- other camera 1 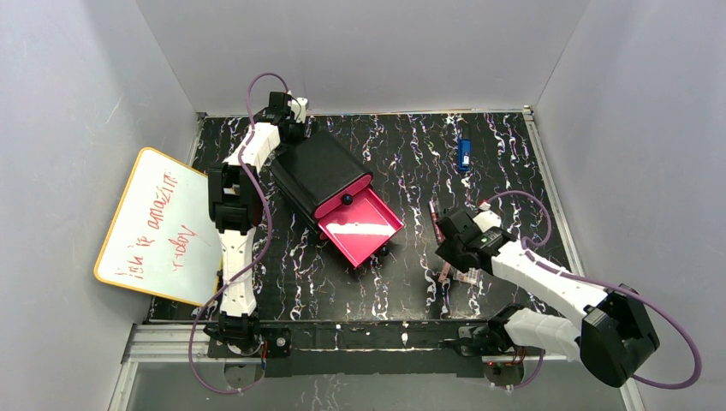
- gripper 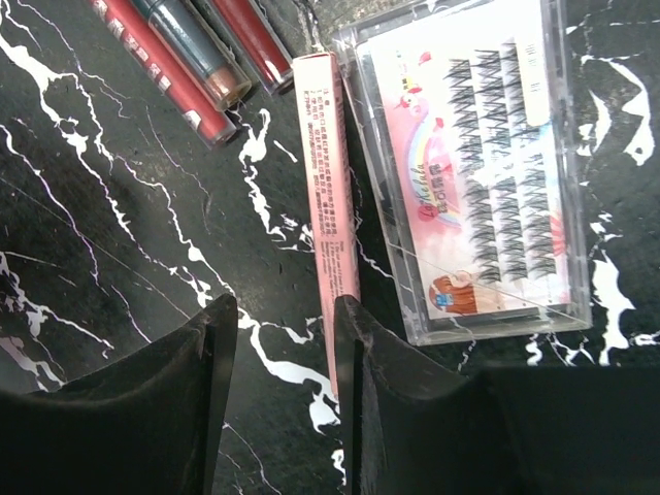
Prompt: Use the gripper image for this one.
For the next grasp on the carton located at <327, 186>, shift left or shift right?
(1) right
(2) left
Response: 1

